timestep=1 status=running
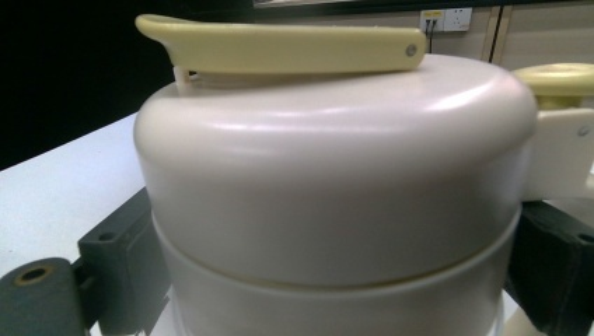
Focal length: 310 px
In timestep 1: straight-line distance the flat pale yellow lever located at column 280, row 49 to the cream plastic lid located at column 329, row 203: 30 millimetres
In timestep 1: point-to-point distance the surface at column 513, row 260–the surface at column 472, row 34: 1328 millimetres
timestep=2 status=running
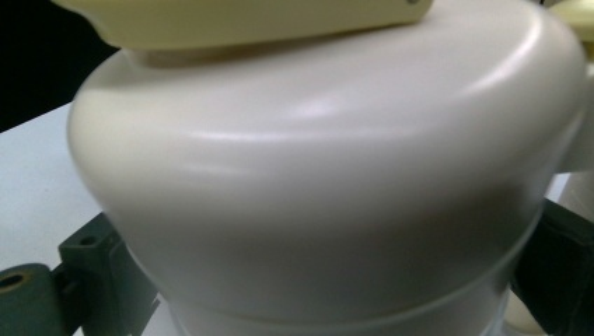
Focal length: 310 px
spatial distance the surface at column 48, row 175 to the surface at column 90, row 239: 238 millimetres
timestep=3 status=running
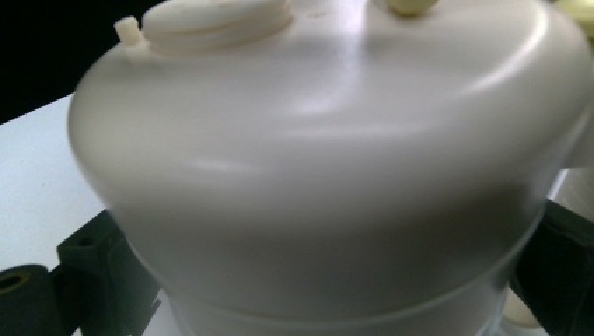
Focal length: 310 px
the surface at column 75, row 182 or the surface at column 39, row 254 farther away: the surface at column 75, row 182
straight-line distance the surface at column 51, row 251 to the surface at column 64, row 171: 86 millimetres
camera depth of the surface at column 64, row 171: 235 millimetres
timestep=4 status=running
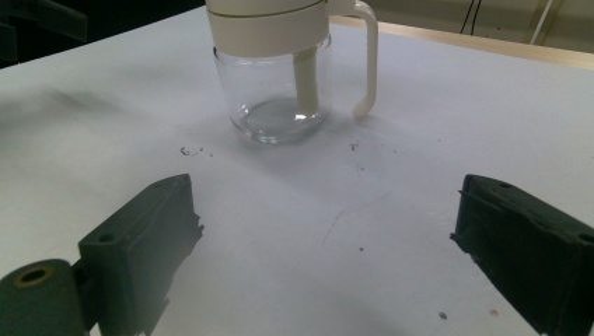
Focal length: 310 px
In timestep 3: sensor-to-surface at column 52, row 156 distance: 255 millimetres
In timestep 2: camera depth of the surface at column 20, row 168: 256 millimetres
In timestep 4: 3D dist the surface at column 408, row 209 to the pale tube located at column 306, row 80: 107 millimetres
